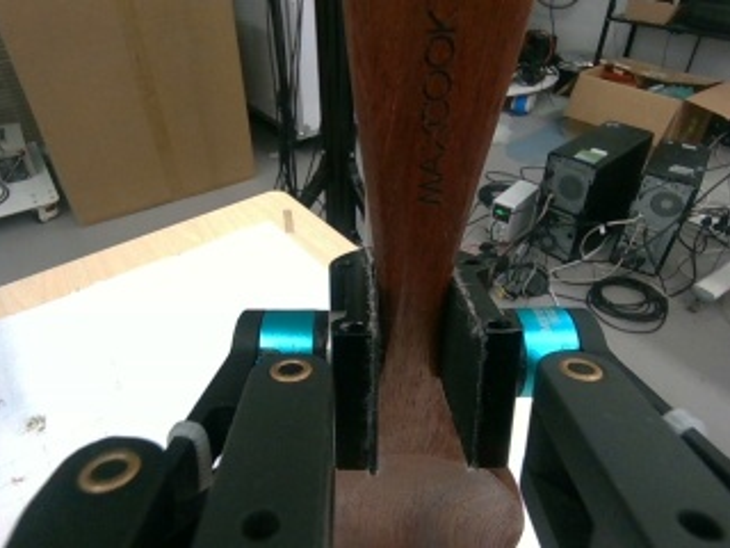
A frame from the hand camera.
If I drew a straight line from the spot at pixel x=176, y=211 to the spot at pixel x=477, y=425, how long would it be (cm)? Format: JSON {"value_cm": 213}
Say the depth of the spot at pixel x=224, y=92. (in cm) Format: JSON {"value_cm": 195}
I'd like the distance from the camera to the large cardboard sheet at x=122, y=94. (in cm) Format: JSON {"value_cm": 176}
